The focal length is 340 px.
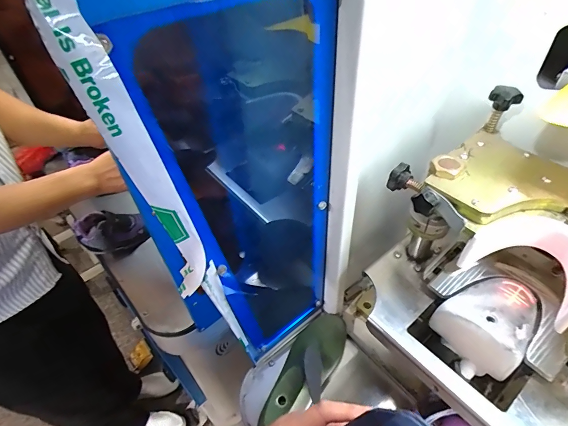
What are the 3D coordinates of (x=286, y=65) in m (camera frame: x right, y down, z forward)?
(0.004, -0.298, 0.689)

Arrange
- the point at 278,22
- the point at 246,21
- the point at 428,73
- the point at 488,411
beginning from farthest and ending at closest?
the point at 278,22 > the point at 246,21 > the point at 428,73 > the point at 488,411

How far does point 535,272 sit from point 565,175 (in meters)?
0.122

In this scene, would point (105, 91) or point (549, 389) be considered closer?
point (105, 91)

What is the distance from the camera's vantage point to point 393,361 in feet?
1.892

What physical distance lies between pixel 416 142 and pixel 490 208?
200 millimetres

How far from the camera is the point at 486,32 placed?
1.524 ft

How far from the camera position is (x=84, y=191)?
0.590m

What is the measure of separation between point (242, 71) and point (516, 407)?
63.0 cm

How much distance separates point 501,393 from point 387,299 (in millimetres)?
176

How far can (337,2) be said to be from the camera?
0.285 m

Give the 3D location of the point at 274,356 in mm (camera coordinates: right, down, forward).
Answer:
(-17, 253, 605)

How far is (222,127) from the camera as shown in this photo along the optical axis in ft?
2.519

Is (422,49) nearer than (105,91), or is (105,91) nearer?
(105,91)

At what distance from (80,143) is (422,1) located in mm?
640

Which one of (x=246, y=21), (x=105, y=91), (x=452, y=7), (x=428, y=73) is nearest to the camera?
(x=105, y=91)

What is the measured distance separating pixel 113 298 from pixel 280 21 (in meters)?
1.502

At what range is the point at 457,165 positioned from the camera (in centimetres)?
39.3

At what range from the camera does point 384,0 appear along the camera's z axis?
1.198ft

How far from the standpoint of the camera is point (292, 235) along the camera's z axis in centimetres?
70.8

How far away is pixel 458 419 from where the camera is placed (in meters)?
0.471

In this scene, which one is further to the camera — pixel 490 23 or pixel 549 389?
pixel 490 23

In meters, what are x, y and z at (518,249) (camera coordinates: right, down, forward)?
(0.308, 0.048, 0.448)
